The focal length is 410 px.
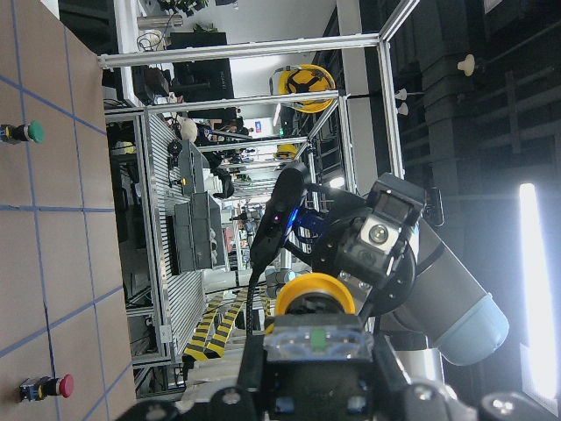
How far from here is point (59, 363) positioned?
83.1 cm

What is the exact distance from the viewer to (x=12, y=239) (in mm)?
723

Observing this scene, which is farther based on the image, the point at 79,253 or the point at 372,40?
the point at 372,40

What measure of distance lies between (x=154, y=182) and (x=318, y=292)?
5.782 feet

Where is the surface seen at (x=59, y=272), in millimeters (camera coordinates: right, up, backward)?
(-481, -130, -874)

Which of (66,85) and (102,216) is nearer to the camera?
(66,85)

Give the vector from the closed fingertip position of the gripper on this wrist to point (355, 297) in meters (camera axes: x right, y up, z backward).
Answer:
(0.027, 0.011, -0.062)

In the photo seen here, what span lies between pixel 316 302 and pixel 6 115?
79.8 centimetres

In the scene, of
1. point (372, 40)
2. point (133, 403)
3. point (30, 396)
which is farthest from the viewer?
point (372, 40)

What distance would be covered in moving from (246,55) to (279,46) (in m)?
0.11

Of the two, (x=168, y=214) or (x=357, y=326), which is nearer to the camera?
(x=357, y=326)

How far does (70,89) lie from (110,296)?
22.26 inches

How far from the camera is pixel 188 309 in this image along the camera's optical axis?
7.057 feet

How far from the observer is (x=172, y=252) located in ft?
6.36

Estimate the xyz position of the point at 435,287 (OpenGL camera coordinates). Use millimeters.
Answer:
(145, -72, -387)

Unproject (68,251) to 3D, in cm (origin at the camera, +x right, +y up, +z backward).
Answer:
(-49.0, -9.0, -93.1)

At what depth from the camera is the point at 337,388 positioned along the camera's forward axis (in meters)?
0.13

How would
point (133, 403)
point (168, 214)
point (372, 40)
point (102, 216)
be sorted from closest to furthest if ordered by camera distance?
point (102, 216), point (133, 403), point (372, 40), point (168, 214)

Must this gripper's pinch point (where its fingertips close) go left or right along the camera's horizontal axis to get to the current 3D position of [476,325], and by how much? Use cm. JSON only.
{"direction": "right", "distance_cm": 17.1}

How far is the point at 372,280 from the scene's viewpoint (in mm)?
228

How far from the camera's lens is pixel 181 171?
2.34m

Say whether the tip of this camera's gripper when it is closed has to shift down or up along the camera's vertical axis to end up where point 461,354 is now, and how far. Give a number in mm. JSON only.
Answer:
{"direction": "down", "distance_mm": 81}

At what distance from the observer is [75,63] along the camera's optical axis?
1.08 metres

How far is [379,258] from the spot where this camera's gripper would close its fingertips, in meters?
0.08

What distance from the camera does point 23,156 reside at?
78.2 cm

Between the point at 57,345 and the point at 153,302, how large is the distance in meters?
0.93

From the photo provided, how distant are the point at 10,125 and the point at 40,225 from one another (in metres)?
0.22
